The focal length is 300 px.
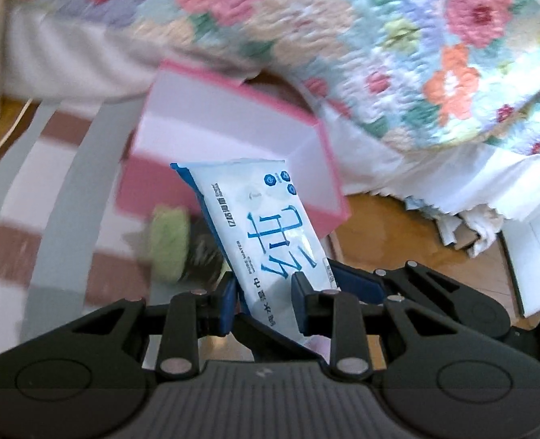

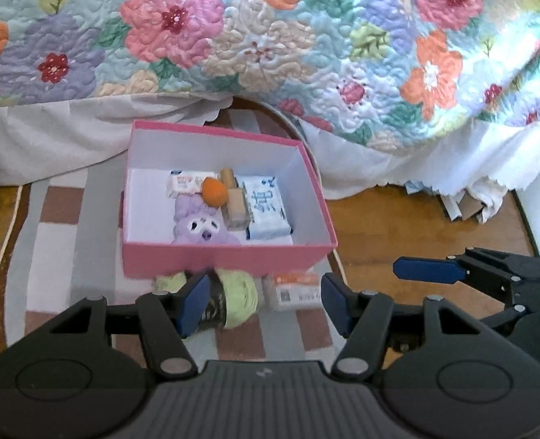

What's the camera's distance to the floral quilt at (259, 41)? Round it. 35 cm.
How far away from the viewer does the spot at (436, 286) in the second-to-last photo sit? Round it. 18 cm.
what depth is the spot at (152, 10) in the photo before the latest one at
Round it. 34 cm.
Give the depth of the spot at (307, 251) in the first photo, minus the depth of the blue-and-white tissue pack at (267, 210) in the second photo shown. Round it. -35 cm.
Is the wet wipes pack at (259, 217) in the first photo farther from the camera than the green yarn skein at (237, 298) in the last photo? No.
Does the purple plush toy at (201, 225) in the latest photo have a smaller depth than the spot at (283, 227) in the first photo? No.
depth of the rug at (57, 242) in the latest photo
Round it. 35 cm.
